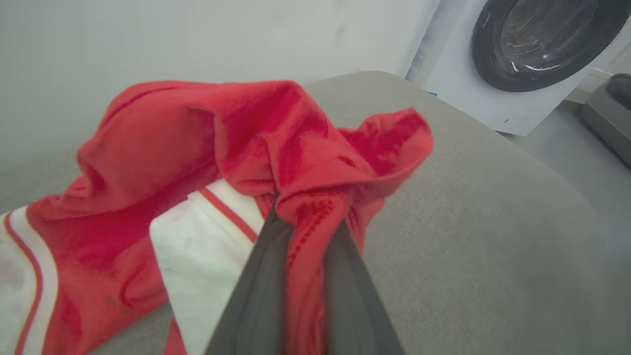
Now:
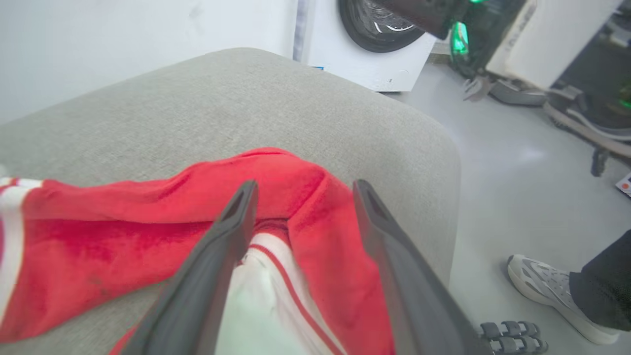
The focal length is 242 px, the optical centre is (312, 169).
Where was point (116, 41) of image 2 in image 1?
[281, 55]
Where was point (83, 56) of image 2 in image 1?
[255, 64]
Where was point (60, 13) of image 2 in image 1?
[251, 28]
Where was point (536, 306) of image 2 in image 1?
out of view
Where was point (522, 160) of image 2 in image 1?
out of view
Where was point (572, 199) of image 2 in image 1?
out of view
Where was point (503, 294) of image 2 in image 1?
out of view
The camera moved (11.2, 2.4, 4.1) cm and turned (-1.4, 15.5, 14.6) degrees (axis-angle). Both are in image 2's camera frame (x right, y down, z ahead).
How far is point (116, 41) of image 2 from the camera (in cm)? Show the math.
In image 1: (281, 55)
Lens distortion: too large to triangulate
Depth ≈ 47.6 cm
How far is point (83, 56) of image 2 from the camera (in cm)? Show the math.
In image 1: (255, 64)
Lens distortion: too large to triangulate
Depth ≈ 44.1 cm
